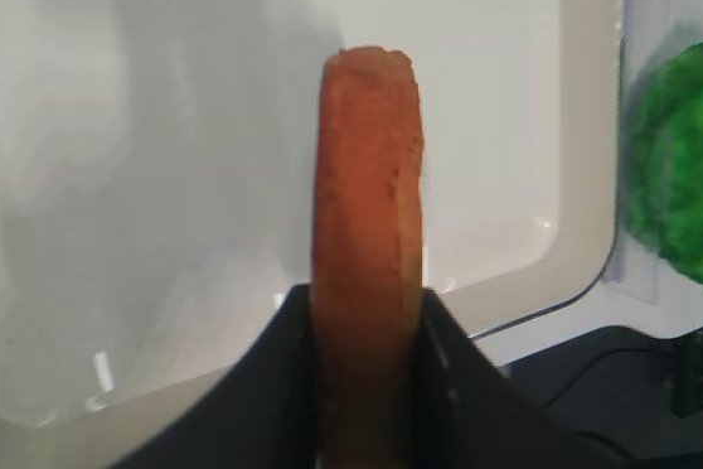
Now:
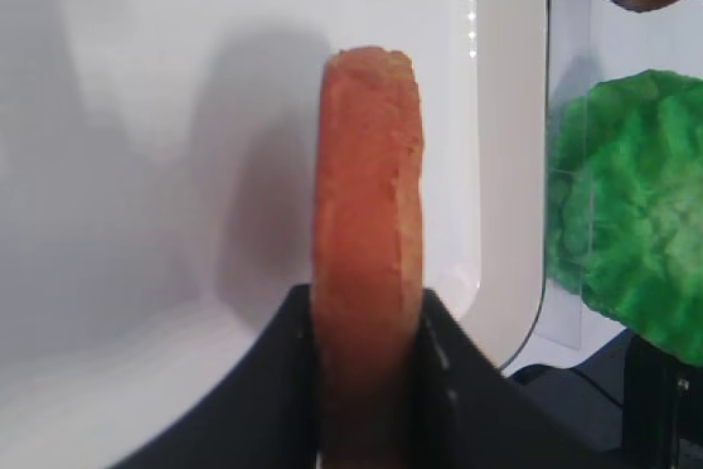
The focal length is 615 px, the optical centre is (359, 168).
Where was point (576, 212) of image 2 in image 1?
[657, 168]
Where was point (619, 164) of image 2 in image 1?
[702, 123]
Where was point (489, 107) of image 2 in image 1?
[566, 61]
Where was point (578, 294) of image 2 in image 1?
[656, 250]
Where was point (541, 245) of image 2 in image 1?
[611, 191]
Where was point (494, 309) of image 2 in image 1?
[566, 251]
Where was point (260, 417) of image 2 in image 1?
on the gripper
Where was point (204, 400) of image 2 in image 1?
on the gripper
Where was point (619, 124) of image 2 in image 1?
out of view
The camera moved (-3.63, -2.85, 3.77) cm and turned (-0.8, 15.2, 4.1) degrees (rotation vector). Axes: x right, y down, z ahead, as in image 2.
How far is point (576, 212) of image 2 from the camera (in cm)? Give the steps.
In image 1: (657, 168)
Lens distortion: small
Without the rotation = (657, 168) rotated by (0.8, -15.2, -4.1) degrees = (474, 146)
Shift in x = 474 - 576 = -102 px
Pixels from centre = 474 - 359 = 115 px
Depth = (focal length * move right - pixels from centre * move ahead) / shift = (615 * (-3.63) - 115 * 3.77) / (-102) = (-2232.45 - 433.55) / (-102) = -2666 / (-102) = 26.1 cm
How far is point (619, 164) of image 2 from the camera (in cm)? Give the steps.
In image 1: (702, 123)
Lens distortion: small
Without the rotation = (702, 123) rotated by (0.8, -15.2, -4.1) degrees = (508, 103)
Shift in x = 508 - 619 = -111 px
Pixels from centre = 508 - 359 = 149 px
Depth = (focal length * move right - pixels from centre * move ahead) / shift = (615 * (-3.63) - 149 * 3.77) / (-111) = (-2232.45 - 561.73) / (-111) = -2794.18 / (-111) = 25.2 cm
